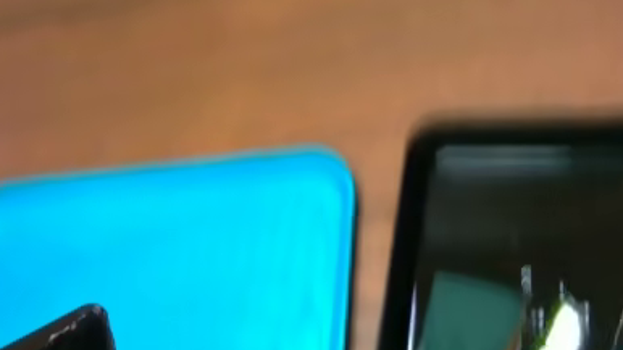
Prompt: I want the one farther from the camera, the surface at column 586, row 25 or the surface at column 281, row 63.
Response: the surface at column 281, row 63

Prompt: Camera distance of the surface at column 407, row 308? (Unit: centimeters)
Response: 36.3 centimeters

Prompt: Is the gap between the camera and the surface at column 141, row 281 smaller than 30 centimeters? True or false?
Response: false

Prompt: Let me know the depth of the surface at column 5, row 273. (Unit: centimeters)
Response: 51.5 centimeters

